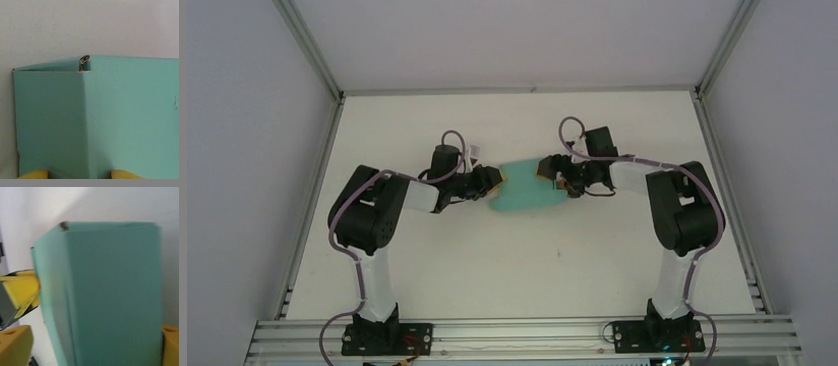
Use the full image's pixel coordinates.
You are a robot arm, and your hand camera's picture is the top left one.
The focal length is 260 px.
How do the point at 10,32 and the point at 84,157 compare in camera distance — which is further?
the point at 10,32

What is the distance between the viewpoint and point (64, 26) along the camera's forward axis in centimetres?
13.7

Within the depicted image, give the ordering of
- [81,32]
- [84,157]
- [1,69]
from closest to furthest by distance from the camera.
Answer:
[84,157] < [1,69] < [81,32]

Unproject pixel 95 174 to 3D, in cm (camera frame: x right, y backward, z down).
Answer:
(0.2, -8.1, 2.7)

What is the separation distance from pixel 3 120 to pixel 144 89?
0.059 m

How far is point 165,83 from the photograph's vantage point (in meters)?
0.123

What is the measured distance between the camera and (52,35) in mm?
128

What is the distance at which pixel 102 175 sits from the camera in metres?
0.086

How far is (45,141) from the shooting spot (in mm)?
91

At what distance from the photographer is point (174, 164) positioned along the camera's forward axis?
133 millimetres

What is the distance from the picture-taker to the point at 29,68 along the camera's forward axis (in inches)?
3.99

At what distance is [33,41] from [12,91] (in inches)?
1.03

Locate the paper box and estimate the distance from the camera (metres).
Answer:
(152, 121), 0.114 metres

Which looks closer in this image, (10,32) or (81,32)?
(10,32)

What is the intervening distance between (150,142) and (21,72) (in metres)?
0.063

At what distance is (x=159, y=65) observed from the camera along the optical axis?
0.117m

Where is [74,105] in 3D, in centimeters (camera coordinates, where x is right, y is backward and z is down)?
(-0.5, -8.0, 0.5)

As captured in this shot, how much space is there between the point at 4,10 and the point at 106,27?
0.316 feet
